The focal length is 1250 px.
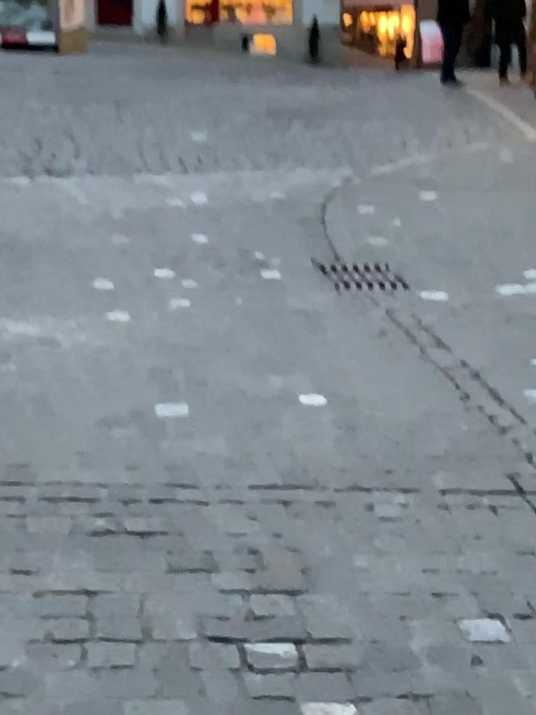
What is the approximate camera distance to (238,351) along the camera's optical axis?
4.58 m

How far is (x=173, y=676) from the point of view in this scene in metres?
2.49

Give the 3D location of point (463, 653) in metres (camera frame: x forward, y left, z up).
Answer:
(2.67, -0.39, -0.59)

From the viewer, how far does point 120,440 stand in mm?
3793

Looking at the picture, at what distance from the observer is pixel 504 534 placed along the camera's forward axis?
3263mm

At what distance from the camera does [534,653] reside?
2.69m

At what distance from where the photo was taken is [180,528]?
3.18m

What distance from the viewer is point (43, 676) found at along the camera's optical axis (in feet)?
8.04

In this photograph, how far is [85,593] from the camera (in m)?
2.80

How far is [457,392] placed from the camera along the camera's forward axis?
4346mm
